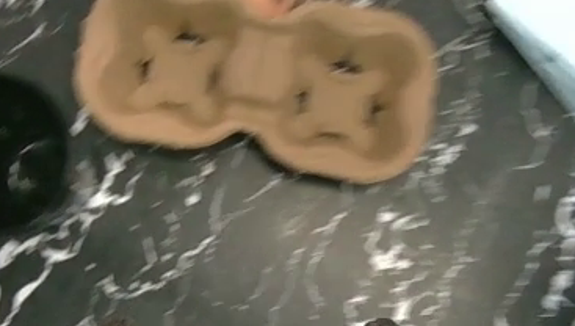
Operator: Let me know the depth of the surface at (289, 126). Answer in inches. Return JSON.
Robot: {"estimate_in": 17.9}
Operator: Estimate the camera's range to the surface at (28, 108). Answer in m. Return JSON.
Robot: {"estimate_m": 0.387}
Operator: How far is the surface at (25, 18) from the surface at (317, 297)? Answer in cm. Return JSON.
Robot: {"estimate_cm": 27.4}
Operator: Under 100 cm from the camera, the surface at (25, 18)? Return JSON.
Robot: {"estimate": true}
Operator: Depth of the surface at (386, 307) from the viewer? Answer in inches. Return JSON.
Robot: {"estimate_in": 17.8}
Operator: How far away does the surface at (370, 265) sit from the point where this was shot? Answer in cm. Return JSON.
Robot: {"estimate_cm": 45.6}
